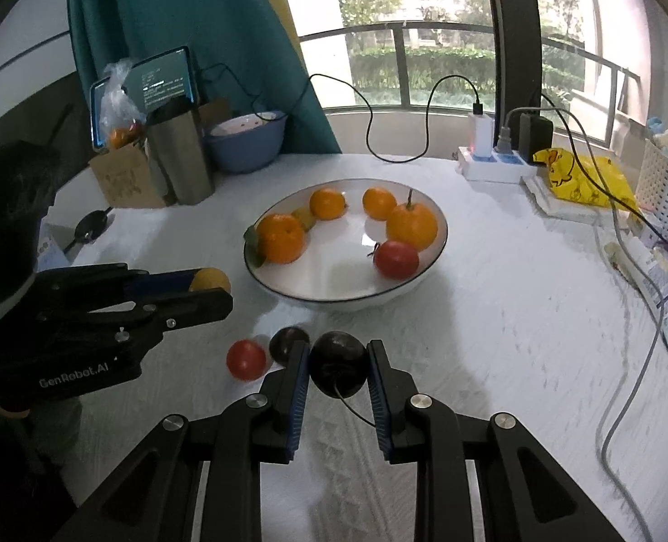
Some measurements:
| nearer the camera, the dark purple fruit near <338, 363> or the bowl near <423, 270> | The dark purple fruit |
| Euclidean the blue basin near <245, 142>–the steel tumbler near <180, 155> | 105 mm |
| 3D distance between the red tomato near <245, 359> and the bowl near <423, 270> | 132 mm |
| the power strip near <492, 166> depth estimate | 308 mm |
